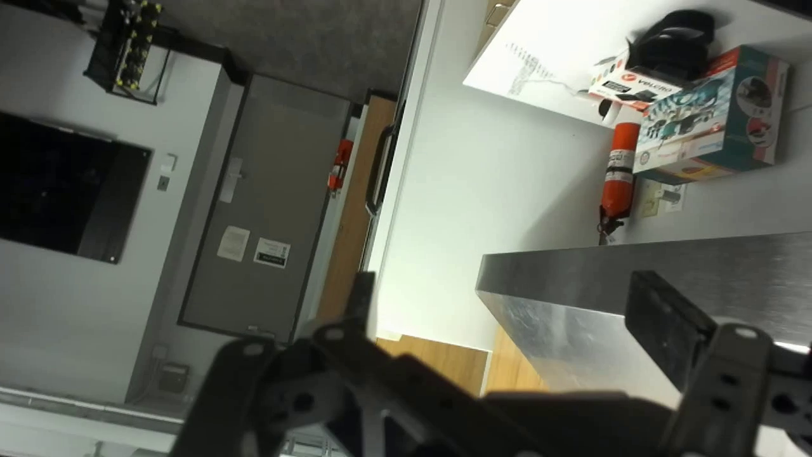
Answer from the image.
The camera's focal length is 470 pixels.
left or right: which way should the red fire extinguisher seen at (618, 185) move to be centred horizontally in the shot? left
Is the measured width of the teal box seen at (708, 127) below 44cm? yes
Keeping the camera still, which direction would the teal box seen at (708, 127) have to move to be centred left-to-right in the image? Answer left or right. left
